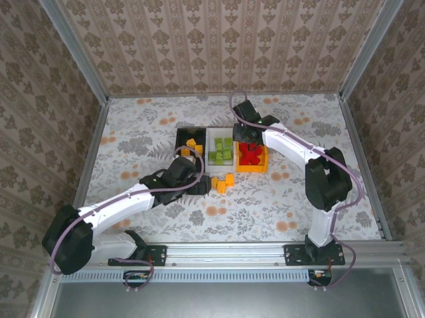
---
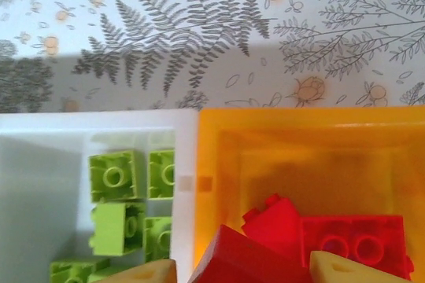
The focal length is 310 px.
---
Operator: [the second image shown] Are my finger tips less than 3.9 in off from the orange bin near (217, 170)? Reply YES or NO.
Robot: YES
